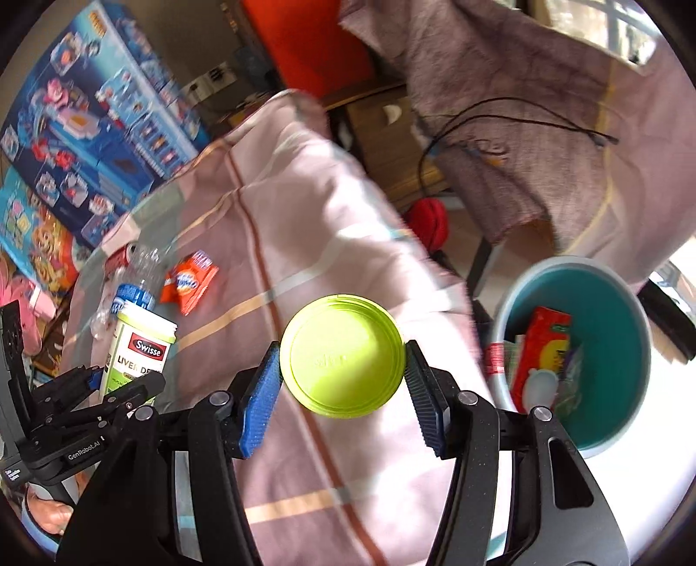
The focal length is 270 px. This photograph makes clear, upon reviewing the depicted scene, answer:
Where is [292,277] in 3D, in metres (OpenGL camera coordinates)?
(-0.052, 0.003, -0.265)

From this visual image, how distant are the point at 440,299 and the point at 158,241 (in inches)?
18.89

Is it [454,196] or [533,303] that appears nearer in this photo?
[533,303]

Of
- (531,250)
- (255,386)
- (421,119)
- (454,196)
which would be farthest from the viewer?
(454,196)

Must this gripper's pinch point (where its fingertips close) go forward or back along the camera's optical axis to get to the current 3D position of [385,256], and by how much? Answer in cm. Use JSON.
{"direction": "forward", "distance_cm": 8.4}

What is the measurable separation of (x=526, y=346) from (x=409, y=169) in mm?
523

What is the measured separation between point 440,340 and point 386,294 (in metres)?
0.054

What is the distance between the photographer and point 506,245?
2.369 ft

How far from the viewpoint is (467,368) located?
0.587ft

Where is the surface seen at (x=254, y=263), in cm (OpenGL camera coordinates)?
(-10.2, 1.9, -29.3)

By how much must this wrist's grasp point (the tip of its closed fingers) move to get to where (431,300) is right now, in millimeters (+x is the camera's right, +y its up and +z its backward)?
(65, 21, -67)

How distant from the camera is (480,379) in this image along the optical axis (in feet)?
0.586

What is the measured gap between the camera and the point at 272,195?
1.006 feet

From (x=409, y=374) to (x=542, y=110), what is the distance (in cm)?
45.8

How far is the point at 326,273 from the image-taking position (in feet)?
0.822

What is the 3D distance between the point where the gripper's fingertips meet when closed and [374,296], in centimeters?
8.3

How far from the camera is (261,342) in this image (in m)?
0.238

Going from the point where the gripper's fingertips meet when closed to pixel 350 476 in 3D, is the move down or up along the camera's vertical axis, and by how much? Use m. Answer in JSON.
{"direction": "down", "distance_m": 0.104}

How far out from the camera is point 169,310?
1.008 feet

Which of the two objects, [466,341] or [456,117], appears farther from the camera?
[456,117]

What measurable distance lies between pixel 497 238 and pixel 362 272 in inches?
9.10

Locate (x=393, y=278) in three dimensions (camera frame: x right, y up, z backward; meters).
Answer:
(0.037, 0.002, -0.202)

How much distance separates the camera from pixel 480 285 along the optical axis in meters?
0.601

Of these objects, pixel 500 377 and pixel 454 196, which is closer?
pixel 500 377

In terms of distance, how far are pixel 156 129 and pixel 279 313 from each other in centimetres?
46.0

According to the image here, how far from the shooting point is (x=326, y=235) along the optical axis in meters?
0.246

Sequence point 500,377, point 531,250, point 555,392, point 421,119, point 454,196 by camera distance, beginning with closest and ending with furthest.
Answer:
point 500,377
point 555,392
point 421,119
point 531,250
point 454,196
